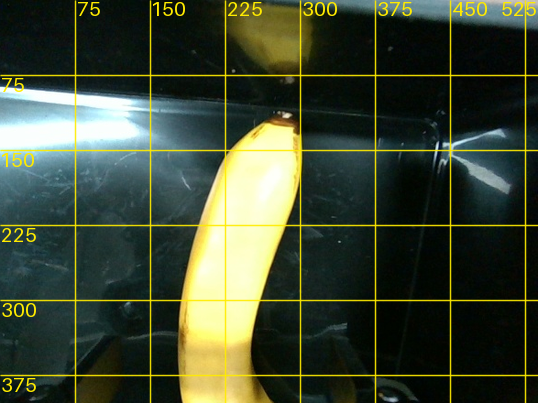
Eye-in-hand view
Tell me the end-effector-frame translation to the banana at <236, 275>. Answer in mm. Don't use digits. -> six millimetres right; forty-two millimetres up; fourteen millimetres back
